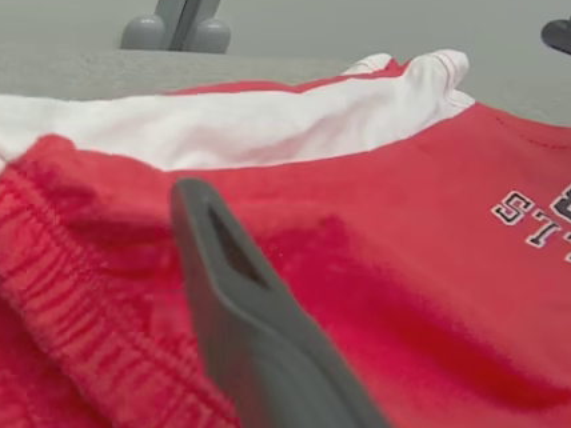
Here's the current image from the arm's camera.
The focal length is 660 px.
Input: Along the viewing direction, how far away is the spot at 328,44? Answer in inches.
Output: 27.6 inches
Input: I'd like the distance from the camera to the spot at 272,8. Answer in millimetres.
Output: 643 millimetres
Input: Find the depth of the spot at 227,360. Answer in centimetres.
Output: 8.4 centimetres
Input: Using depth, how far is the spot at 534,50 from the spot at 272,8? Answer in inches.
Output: 13.3 inches
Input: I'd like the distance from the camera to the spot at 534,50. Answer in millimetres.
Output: 833 millimetres
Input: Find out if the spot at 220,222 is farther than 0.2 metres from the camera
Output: No
